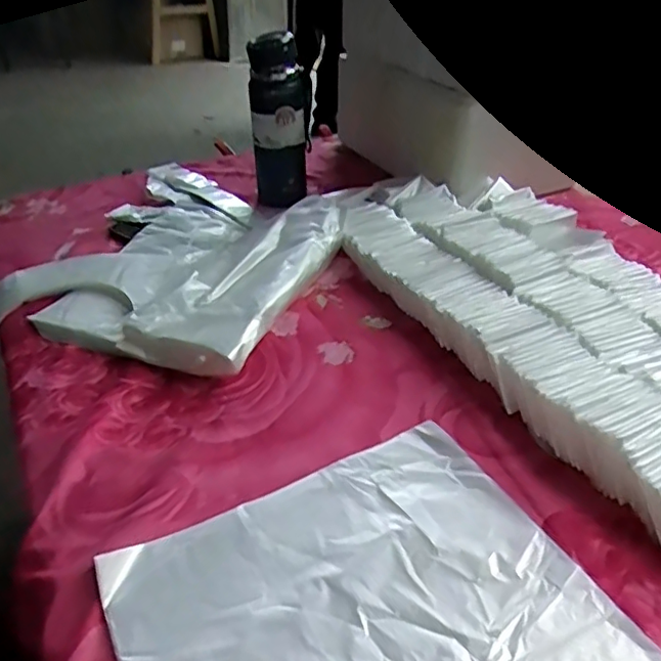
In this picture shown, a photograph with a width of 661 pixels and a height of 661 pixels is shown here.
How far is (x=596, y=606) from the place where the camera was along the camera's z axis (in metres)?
0.411

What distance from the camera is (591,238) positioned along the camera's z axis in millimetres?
729

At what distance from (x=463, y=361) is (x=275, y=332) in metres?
0.207

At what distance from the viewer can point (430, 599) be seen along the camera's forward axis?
41.7cm

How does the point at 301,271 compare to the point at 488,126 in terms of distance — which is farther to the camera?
the point at 488,126

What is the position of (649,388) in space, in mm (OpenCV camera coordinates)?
(282, 51, 523)

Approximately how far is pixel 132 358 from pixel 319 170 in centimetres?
52.8

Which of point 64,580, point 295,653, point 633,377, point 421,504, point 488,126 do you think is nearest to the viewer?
point 295,653

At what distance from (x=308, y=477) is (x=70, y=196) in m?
0.631

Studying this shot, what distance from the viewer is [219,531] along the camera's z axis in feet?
1.514

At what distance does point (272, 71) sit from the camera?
0.783 m

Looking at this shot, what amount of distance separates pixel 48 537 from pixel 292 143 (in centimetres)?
58.7

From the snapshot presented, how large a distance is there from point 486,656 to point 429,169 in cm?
67.3

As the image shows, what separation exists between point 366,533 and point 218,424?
183mm

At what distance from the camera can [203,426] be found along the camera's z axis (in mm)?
556

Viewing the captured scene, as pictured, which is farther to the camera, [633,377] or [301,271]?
[301,271]

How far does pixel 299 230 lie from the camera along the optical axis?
2.390 ft

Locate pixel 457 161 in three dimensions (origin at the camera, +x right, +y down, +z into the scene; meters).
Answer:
(0.179, -0.238, 0.830)

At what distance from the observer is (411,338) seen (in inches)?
25.83

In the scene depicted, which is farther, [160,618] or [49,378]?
[49,378]

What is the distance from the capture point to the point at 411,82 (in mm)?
885

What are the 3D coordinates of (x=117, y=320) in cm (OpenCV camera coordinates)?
(-23.3, -1.1, 64.6)

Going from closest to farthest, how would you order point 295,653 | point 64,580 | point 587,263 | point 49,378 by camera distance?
point 295,653 < point 64,580 < point 49,378 < point 587,263
